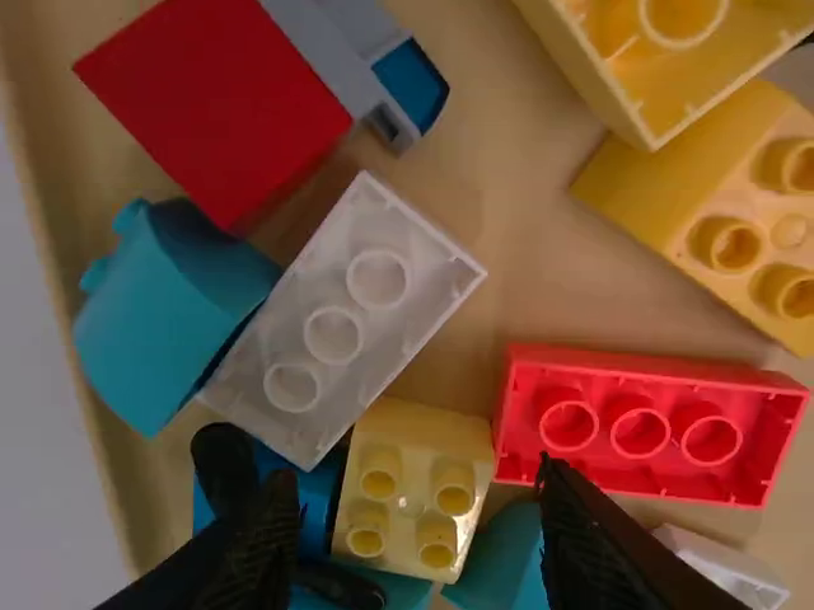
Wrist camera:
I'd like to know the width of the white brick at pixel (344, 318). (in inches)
Roughly 1.3 inches.

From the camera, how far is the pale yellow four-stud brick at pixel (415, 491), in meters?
The depth is 0.114 meters.

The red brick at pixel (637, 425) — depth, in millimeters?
116 millimeters from the camera.

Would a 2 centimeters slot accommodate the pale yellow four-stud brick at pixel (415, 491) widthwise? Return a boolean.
False

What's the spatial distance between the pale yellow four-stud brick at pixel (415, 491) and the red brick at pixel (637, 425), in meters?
About 0.054 meters, straight-line.

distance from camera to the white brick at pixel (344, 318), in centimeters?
Depth: 10.7 centimeters.

